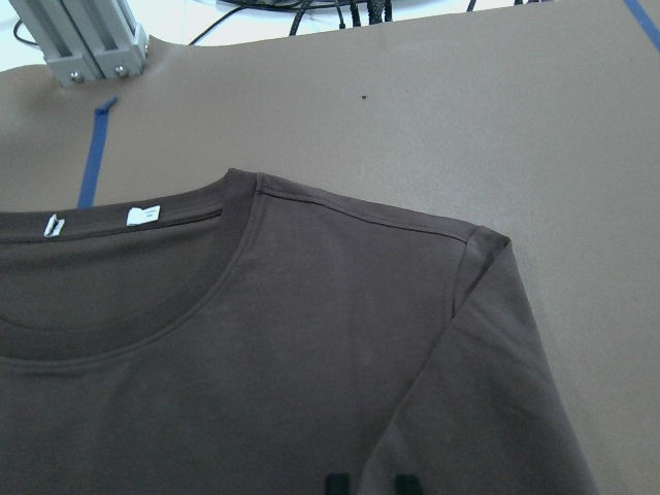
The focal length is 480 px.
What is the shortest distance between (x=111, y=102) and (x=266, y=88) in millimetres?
112

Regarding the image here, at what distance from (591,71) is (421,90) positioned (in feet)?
0.391

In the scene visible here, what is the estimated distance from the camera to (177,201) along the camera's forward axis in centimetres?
29.7

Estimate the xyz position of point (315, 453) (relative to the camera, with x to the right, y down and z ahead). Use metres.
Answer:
(-0.007, 0.094, 0.216)

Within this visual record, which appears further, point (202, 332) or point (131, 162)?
point (131, 162)

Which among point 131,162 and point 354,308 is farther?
point 131,162

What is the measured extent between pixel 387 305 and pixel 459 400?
0.058 meters

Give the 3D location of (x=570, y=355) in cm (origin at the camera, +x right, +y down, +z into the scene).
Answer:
(11.6, 5.3, 23.1)

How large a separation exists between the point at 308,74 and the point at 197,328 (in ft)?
0.666

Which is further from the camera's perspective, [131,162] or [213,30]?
[213,30]

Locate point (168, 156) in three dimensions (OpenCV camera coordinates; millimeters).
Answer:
(-108, -60, 318)

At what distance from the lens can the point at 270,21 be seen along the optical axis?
55.6cm

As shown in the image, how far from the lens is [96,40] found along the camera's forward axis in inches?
12.85

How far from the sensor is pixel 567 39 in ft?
1.149

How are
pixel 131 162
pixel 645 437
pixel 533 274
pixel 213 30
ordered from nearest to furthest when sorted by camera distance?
pixel 645 437
pixel 533 274
pixel 131 162
pixel 213 30

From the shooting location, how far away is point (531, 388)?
0.735ft

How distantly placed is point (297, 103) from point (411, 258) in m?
0.146

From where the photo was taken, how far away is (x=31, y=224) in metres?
0.296

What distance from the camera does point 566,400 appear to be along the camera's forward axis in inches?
8.69

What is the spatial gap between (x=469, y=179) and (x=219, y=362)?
0.588 ft

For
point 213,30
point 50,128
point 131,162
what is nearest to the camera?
point 131,162

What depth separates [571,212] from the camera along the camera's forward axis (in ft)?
0.896

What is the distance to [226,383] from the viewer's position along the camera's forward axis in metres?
0.236
